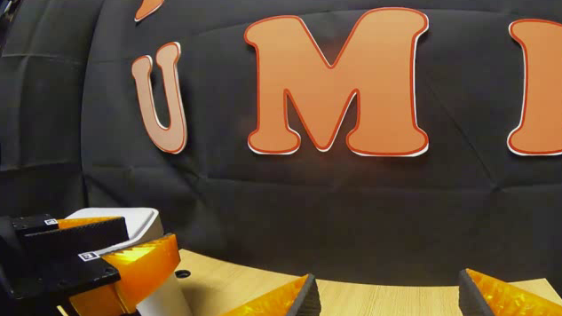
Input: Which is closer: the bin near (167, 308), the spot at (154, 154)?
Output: bin near (167, 308)
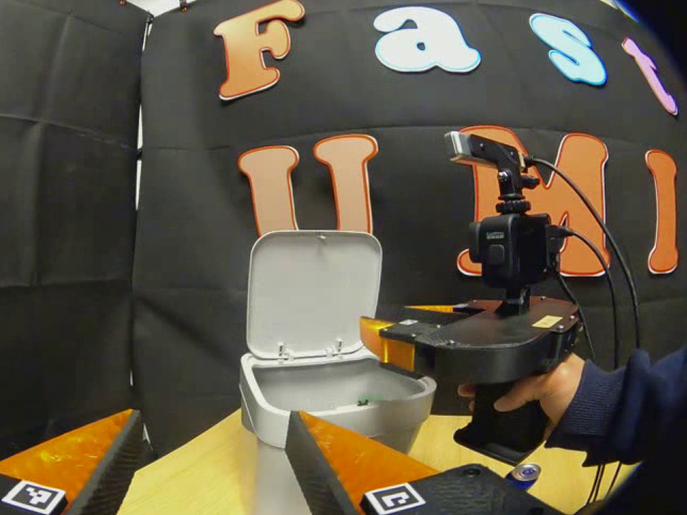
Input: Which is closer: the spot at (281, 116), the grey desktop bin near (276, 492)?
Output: grey desktop bin near (276, 492)
